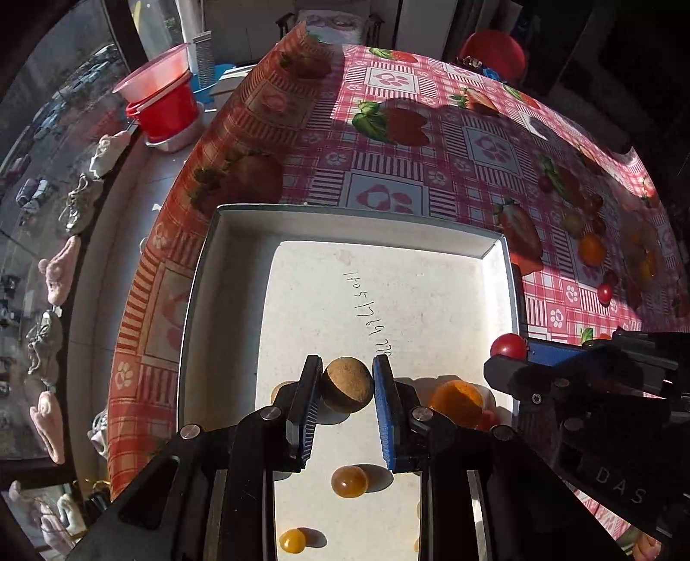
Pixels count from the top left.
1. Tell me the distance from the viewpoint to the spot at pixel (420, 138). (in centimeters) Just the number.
24
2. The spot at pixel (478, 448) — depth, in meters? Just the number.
0.06
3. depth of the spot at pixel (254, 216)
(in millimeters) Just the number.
170
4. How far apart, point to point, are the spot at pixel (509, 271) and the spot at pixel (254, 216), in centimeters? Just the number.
18
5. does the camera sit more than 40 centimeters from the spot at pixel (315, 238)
No.
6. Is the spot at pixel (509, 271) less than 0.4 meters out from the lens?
Yes.
